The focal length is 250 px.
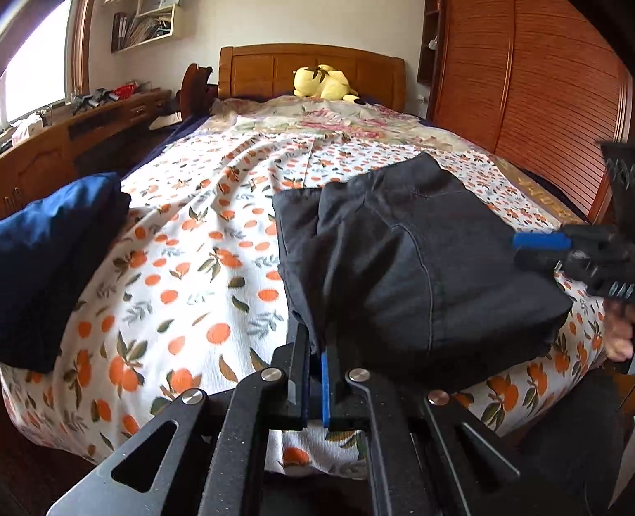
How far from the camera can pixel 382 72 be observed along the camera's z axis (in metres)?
1.626

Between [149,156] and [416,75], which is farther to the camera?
[416,75]

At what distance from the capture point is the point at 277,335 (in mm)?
193

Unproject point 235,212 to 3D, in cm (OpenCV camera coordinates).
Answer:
(-12.9, -7.1, 38.0)

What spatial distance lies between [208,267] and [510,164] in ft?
3.633

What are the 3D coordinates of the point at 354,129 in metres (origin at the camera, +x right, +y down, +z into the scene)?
(0.157, -0.555, 0.991)

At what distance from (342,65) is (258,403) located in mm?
2168

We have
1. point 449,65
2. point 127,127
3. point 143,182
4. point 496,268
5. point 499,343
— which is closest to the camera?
point 499,343

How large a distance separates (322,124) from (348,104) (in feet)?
2.044

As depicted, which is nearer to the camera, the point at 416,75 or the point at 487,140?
the point at 487,140

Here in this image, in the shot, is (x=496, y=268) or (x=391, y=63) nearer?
(x=496, y=268)

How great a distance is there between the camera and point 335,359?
85 mm

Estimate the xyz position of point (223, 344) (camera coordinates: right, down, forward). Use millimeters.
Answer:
(-71, 65, 177)

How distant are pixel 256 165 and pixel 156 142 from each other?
95.3 centimetres

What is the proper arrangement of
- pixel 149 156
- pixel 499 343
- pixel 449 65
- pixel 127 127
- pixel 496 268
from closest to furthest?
pixel 499 343 < pixel 496 268 < pixel 149 156 < pixel 127 127 < pixel 449 65

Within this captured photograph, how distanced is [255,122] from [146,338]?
109.7 centimetres

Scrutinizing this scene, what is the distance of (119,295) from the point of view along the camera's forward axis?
0.706 feet

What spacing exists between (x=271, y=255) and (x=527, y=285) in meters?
0.264

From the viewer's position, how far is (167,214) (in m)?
0.355

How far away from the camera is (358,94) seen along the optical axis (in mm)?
1692

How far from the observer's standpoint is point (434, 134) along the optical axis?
3.391ft

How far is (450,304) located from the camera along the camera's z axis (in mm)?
140

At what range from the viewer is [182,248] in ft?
0.967
